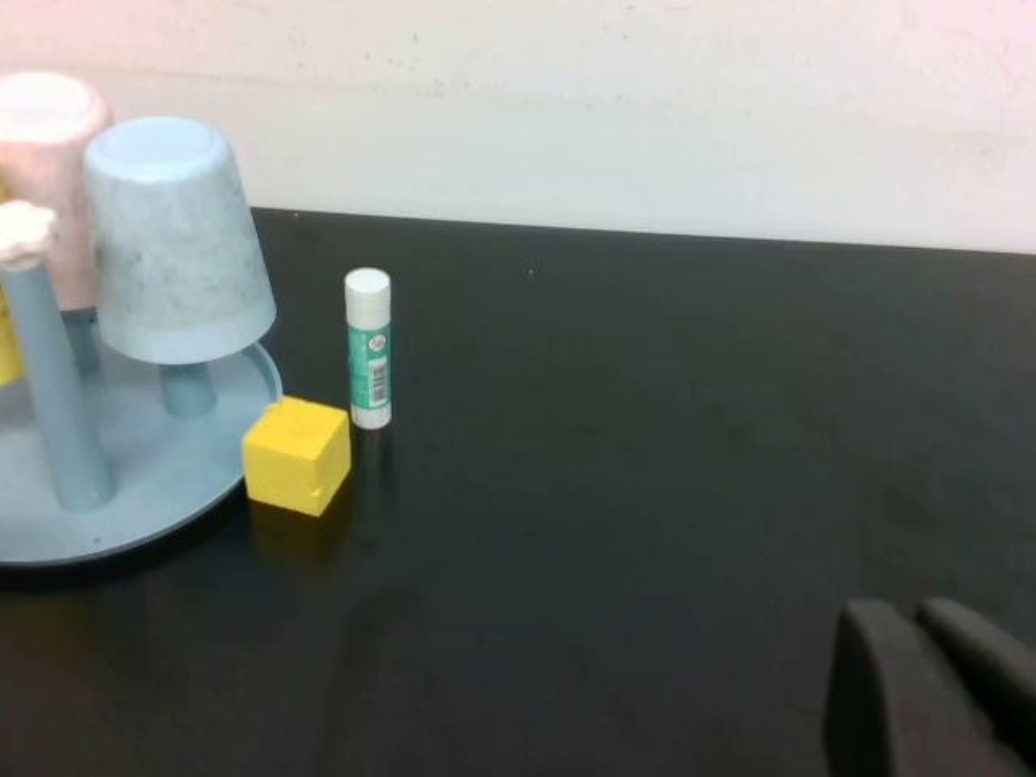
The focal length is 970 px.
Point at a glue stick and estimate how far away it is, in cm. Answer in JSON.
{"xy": [368, 287], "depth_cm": 41.9}
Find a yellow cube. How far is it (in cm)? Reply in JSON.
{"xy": [297, 449], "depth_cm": 39.6}
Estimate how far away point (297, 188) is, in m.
0.617
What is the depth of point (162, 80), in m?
0.570
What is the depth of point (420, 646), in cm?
36.8
